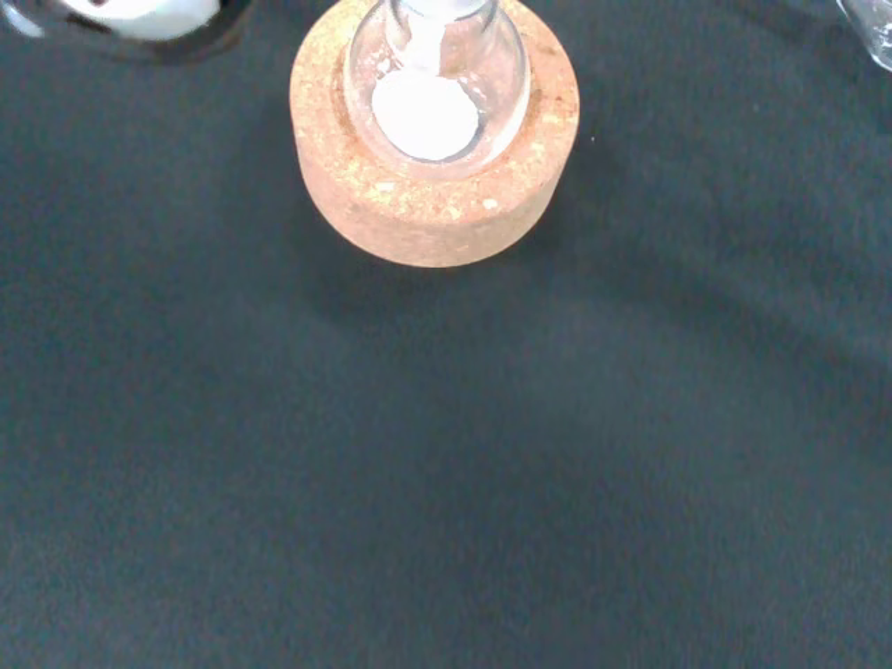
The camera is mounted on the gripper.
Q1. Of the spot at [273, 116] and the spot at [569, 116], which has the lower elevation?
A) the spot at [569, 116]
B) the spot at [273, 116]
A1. B)

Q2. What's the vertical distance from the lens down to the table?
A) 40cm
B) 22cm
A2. B)

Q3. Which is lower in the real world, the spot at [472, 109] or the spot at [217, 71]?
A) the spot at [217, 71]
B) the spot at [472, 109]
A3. A)

